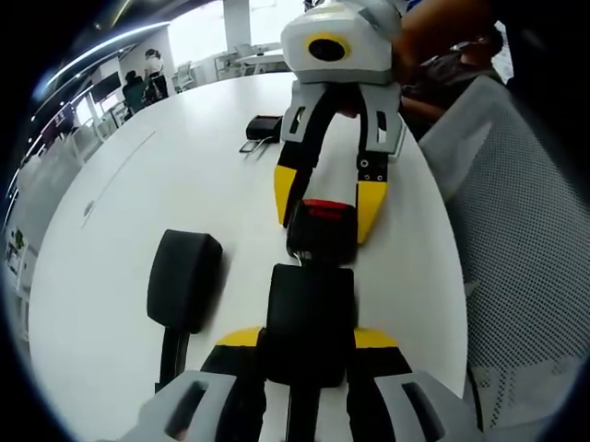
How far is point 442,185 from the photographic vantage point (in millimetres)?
217

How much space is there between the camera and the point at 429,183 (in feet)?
0.650

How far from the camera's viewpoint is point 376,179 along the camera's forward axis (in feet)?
0.419

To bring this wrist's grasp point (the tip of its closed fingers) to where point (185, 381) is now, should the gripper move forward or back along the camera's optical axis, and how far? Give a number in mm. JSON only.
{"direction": "back", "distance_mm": 67}

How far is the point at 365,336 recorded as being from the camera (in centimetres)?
9.1

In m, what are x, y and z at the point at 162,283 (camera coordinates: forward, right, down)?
(0.111, -0.100, 0.035)

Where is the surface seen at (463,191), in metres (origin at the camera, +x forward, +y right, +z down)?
(0.180, 0.201, -0.053)

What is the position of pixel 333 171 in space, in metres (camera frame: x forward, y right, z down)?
(0.203, 0.033, -0.068)

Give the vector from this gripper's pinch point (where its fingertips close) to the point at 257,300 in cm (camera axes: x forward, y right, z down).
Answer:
(1.8, -3.6, -1.0)

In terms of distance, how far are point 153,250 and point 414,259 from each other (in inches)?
9.73

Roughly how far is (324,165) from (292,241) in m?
0.115

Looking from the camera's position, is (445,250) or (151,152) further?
(151,152)

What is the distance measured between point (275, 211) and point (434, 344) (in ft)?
0.591

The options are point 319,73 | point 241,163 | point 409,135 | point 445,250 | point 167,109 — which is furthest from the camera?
point 167,109

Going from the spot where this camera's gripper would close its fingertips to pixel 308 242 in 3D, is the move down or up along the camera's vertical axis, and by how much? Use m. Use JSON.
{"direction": "up", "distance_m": 0.053}

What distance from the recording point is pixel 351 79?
111 millimetres

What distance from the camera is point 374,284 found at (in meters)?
0.139

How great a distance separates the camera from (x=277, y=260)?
0.494 feet

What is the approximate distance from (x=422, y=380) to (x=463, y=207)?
0.712 ft

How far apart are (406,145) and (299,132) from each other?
18.9cm

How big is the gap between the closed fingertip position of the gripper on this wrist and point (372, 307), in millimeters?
50

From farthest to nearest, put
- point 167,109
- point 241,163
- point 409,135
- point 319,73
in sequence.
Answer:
point 167,109
point 409,135
point 241,163
point 319,73

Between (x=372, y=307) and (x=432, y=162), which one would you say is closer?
(x=372, y=307)

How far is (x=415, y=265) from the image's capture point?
145 millimetres

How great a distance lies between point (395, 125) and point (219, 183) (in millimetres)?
181

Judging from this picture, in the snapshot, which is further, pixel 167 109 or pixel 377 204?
pixel 167 109

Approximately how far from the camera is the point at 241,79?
512mm
